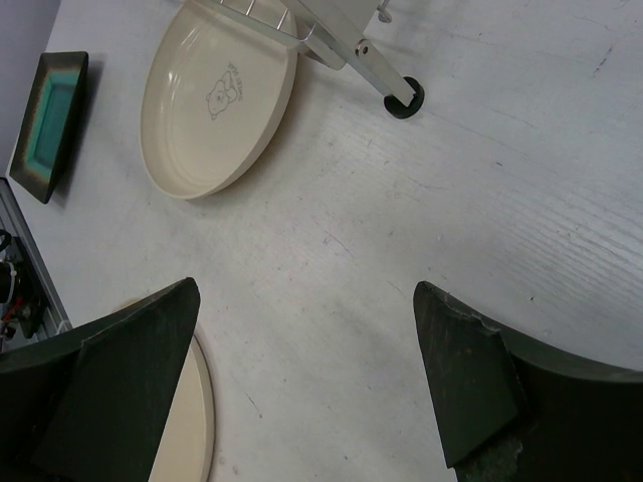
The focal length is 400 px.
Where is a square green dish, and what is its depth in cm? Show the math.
Pixel: (50, 126)
Edge pixels: (30, 193), (70, 52)
Size in the image = √((70 − 30)² + (193 − 52)²) = 147 px
True size ≈ 21.6 cm
Distance = focal length × true size / size in the image = 400 × 21.6 / 147 = 58.8 cm
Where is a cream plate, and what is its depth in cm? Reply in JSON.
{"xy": [216, 101], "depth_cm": 34.9}
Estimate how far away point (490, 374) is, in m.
0.084
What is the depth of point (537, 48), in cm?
19.6
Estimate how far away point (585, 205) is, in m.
0.176
